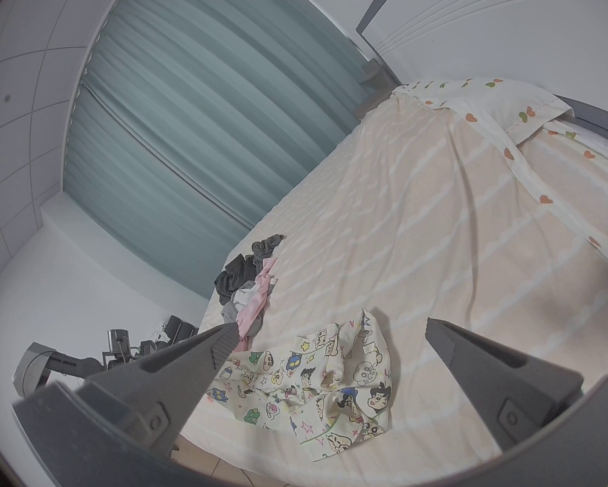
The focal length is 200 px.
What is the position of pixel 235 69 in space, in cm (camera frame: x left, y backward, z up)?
(53.7, -110.0, 123.1)

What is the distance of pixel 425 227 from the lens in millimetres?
320

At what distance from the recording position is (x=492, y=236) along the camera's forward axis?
0.710 ft

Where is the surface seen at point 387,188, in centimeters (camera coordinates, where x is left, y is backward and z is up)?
(-20.4, -44.9, 13.2)

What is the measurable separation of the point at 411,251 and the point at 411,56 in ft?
2.812

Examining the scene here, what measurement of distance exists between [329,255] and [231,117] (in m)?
1.410

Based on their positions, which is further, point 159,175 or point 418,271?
point 159,175

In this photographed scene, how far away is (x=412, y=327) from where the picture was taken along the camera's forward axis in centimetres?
26.3

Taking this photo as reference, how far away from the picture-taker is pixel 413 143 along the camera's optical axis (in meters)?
0.362

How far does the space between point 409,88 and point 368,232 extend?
0.612 metres

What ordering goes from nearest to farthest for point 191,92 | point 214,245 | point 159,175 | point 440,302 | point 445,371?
point 445,371 < point 440,302 < point 191,92 < point 159,175 < point 214,245

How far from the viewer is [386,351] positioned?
268 mm

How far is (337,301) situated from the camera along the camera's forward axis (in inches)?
17.10

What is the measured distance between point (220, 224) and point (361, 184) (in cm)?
173.4

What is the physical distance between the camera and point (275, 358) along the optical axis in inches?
18.52

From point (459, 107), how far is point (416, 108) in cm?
20.2

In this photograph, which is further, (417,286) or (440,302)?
(417,286)

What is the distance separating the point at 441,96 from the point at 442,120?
0.518ft

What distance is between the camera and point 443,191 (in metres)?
0.297

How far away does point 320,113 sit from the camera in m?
1.299

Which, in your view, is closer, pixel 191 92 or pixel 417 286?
pixel 417 286

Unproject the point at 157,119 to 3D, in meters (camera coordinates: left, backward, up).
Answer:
(1.289, -1.317, 1.009)

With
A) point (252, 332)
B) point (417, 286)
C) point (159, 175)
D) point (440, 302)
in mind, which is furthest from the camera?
point (159, 175)
